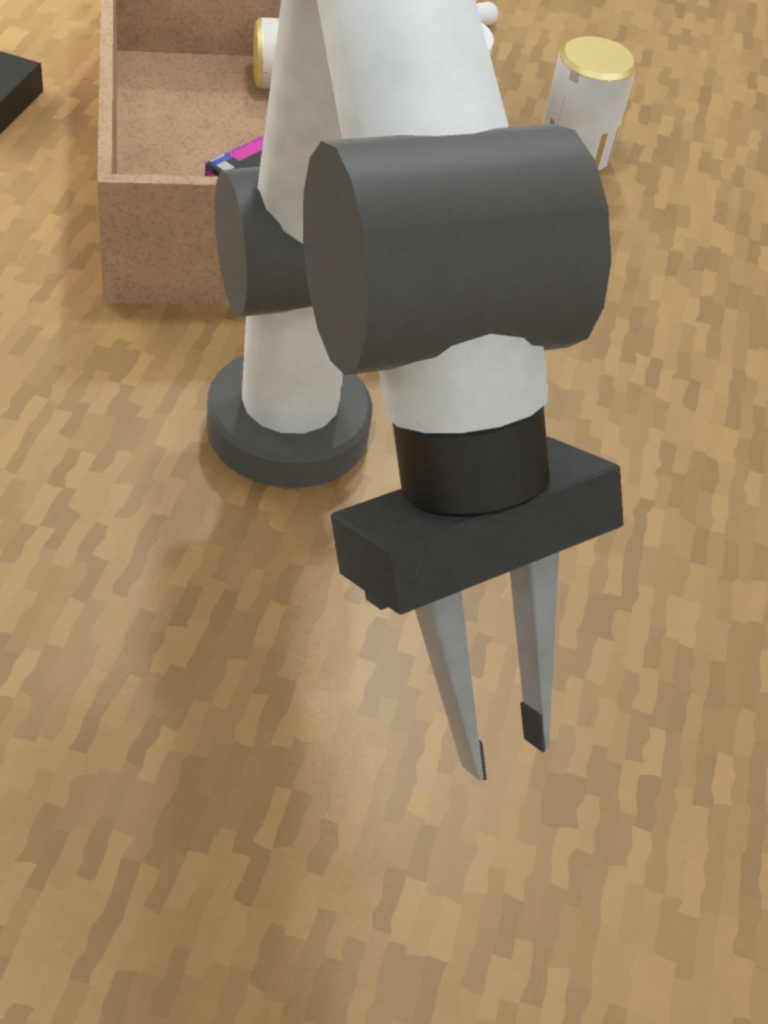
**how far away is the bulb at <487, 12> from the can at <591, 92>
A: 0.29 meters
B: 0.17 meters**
A

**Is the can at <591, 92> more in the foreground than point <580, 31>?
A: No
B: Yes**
B

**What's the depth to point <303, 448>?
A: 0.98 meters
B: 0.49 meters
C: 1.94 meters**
A

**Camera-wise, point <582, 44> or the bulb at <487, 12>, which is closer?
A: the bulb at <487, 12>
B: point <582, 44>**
B

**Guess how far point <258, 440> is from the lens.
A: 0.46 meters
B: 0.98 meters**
B

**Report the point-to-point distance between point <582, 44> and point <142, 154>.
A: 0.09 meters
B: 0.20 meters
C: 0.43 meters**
C

